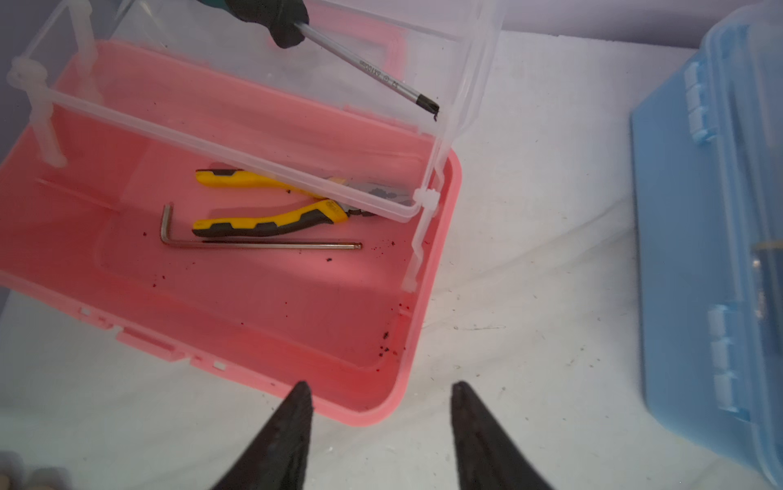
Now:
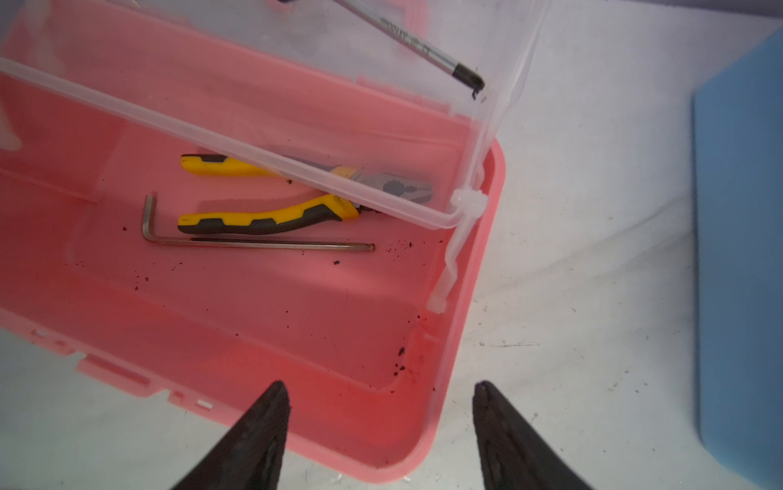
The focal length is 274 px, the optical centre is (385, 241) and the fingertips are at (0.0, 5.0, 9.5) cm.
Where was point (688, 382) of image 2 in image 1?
[635, 357]
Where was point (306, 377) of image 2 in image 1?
[304, 358]
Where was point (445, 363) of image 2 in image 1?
[413, 329]
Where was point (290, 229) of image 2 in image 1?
[289, 231]
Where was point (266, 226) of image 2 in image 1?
[268, 228]
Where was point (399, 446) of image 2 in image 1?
[378, 399]
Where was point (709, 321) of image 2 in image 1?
[648, 303]
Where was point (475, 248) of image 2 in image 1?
[437, 235]
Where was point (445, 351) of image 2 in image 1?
[413, 320]
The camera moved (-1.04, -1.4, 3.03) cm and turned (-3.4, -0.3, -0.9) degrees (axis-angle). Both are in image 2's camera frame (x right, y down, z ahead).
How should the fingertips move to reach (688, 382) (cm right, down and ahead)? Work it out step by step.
Same point in image 1: (635, 357)
Lens distortion: small
Corrected for the turn = (635, 357) rotated by (3.4, 0.3, 0.9) degrees = (630, 343)
Disparity in x = 630 - 688 = -58 px
Pixels from centre = 630 - 385 = 245 px
Depth = (focal length * move right - pixels from centre * move ahead) / disparity = (274 * (-1.04) - 245 * 3.03) / (-58) = (-284.96 - 742.35) / (-58) = -1027.31 / (-58) = 17.7 cm
Right of the camera ~ 19.7 cm
Down from the camera ~ 8.6 cm
From the fingertips = (right, down, depth) - fingertips = (19.7, 8.6, 17.7) - (0.0, 5.0, 9.5) = (19.7, 3.6, 8.2) cm
Between the fingers? no
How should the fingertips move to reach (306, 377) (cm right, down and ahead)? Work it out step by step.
Same point in image 1: (304, 358)
Lens distortion: small
Corrected for the turn = (304, 358) rotated by (3.4, 0.3, 0.9) degrees = (306, 338)
Disparity in y = 338 - 377 = -39 px
Pixels from centre = 338 - 241 = 97 px
Depth = (focal length * move down - pixels from centre * move ahead) / disparity = (274 * (-1.4) - 97 * 3.03) / (-39) = (-383.6 - 293.91) / (-39) = -677.51 / (-39) = 17.4 cm
Right of the camera ~ -5.0 cm
Down from the camera ~ 8.0 cm
From the fingertips = (right, down, depth) - fingertips = (-5.0, 8.0, 17.4) - (0.0, 5.0, 9.5) = (-5.0, 3.0, 7.9) cm
Between the fingers? no
